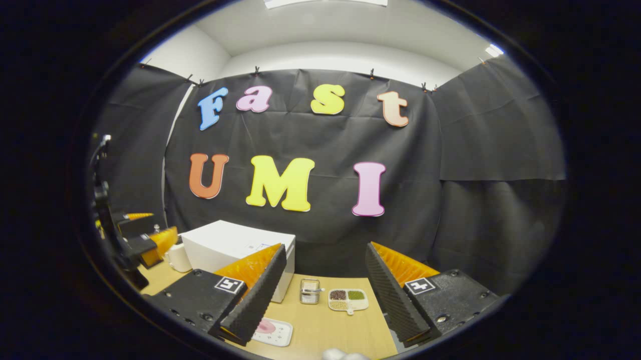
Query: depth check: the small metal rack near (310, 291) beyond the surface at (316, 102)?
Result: no
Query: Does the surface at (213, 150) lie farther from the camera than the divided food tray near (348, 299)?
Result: yes
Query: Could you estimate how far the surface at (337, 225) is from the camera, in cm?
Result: 81.7cm
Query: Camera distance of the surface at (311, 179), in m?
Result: 0.838m
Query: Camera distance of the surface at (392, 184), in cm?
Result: 79.0cm
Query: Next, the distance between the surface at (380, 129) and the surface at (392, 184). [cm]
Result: 34.5cm
